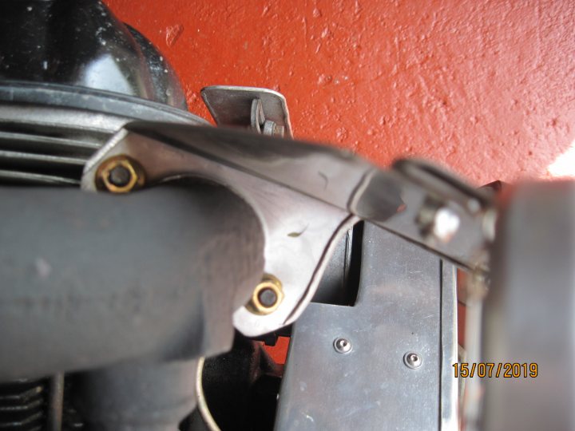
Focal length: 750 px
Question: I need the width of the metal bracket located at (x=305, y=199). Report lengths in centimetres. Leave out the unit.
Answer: 6.6

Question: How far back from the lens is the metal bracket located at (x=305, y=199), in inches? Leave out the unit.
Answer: 11.0

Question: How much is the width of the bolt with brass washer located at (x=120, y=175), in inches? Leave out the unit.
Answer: 0.7

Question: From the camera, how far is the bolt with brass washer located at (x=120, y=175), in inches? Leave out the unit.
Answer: 10.6

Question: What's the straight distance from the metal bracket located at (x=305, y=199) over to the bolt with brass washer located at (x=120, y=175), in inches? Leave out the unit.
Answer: 2.7

